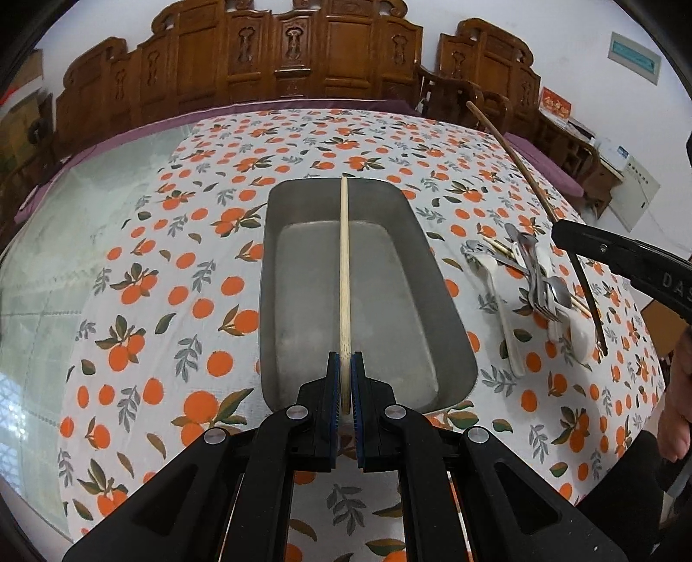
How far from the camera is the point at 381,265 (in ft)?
0.805

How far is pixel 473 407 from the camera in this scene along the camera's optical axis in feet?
0.576

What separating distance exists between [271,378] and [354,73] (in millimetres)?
1297

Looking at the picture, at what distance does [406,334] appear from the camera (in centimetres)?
20.8

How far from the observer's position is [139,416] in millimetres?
142

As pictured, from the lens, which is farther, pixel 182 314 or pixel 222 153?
pixel 222 153

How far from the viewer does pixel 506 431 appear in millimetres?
164

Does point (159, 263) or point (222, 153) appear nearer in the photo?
point (159, 263)

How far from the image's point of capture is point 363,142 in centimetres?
41.8

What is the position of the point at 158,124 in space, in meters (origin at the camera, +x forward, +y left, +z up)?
(0.801, 0.858, 0.779)

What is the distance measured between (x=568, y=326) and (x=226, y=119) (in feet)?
2.360

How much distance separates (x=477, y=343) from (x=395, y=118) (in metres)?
0.575

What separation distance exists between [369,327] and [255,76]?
1260 millimetres

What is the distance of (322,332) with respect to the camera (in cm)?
20.1

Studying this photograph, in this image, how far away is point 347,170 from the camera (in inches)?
13.70

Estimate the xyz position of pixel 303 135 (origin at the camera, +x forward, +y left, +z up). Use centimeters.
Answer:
(41.7, 7.6, 28.9)
